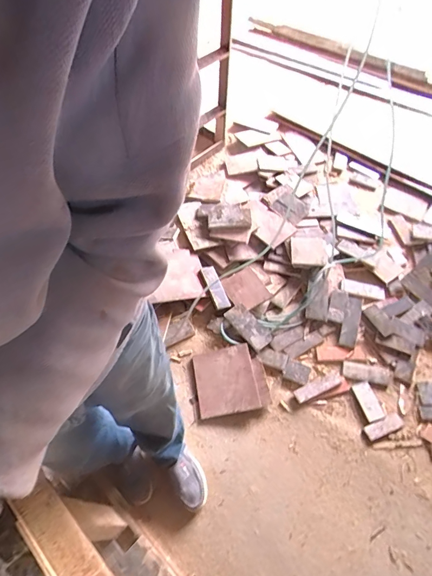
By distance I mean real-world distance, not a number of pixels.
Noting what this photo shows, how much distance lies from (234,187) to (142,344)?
140.0cm

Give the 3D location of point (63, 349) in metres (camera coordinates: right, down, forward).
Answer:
(-0.114, 0.046, 0.275)

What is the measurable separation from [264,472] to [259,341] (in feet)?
1.44

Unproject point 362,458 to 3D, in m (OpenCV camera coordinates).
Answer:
(0.471, 0.549, 1.184)

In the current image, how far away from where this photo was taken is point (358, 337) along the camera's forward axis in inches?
55.47

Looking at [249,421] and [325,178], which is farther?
[325,178]

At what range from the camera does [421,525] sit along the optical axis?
1.08 metres

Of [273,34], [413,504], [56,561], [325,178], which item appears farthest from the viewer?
[273,34]

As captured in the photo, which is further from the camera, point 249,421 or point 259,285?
point 259,285

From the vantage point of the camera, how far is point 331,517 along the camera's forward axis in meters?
1.10

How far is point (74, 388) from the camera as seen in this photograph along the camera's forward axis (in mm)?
288

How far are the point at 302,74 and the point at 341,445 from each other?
6.417 ft

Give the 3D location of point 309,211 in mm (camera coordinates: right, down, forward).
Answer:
(429, -348, 1683)

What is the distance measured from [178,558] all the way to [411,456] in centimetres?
78.1

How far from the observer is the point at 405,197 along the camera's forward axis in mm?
1695

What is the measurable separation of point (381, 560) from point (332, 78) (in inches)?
78.74

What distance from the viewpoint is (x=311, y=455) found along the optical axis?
1201 millimetres

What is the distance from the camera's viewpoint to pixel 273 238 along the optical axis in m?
1.58

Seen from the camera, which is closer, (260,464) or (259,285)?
(260,464)

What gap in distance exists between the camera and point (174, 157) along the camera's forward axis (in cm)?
21.9

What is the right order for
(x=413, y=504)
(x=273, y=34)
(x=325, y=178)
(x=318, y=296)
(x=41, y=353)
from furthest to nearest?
(x=273, y=34)
(x=325, y=178)
(x=318, y=296)
(x=413, y=504)
(x=41, y=353)

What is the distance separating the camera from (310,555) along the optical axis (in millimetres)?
1052

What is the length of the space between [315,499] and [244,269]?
0.87 meters
